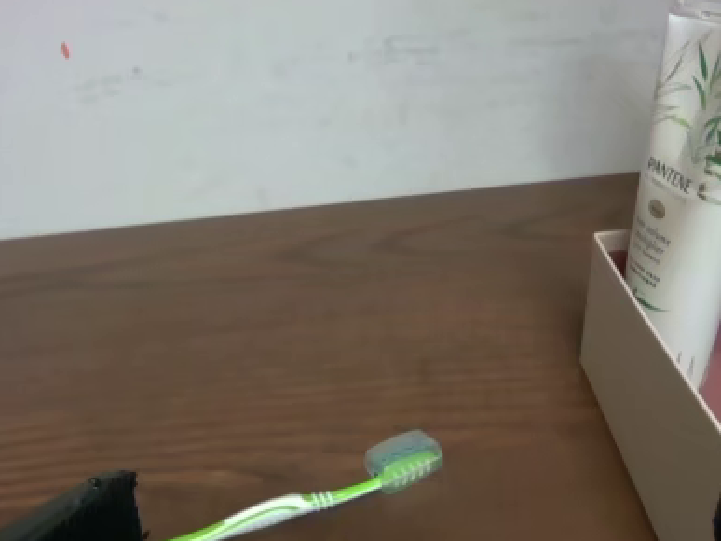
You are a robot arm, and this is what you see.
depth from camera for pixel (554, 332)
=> 16.1 in
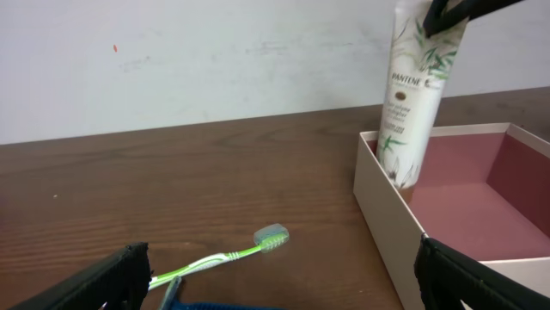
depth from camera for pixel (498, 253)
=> 11.5 in
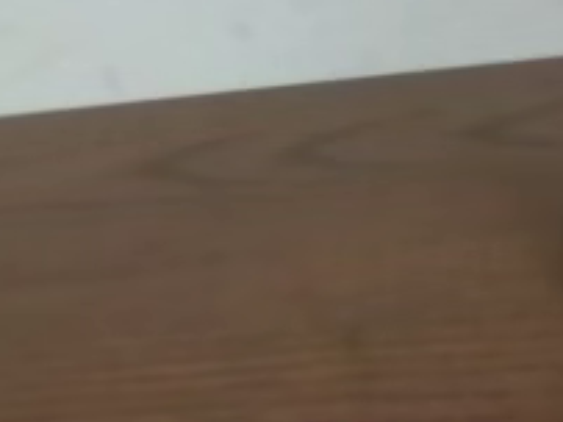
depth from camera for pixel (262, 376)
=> 14.8 in
